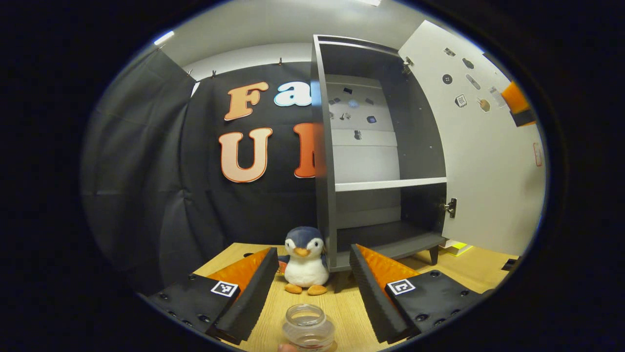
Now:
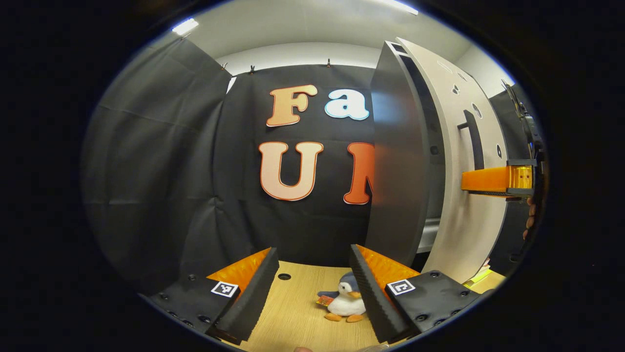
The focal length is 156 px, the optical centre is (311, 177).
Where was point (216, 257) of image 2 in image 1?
[190, 246]
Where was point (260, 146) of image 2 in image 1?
[220, 138]
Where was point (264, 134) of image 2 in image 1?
[223, 127]
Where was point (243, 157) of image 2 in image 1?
[206, 150]
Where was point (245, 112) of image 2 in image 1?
[207, 110]
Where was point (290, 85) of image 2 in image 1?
[245, 84]
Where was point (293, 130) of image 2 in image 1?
[247, 121]
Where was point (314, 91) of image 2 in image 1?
[266, 86]
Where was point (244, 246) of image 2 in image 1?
[215, 234]
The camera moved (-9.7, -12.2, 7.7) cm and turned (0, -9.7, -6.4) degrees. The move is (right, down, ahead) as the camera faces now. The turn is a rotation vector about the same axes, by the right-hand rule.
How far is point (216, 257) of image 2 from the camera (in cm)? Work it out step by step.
Same point in image 1: (190, 246)
Lens distortion: too large to triangulate
Depth by eye: about 64.7 cm
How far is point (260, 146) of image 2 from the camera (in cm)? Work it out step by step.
Same point in image 1: (220, 138)
Lens distortion: too large to triangulate
Depth by eye: about 74.0 cm
